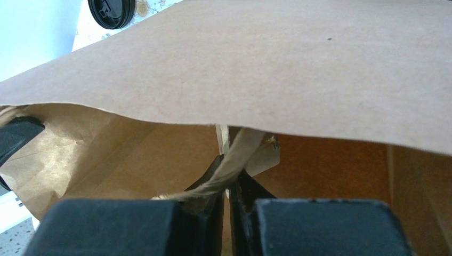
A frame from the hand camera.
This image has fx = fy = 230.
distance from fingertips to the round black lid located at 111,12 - 44 cm.
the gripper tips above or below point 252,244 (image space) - Above.
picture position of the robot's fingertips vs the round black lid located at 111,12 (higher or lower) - Lower.
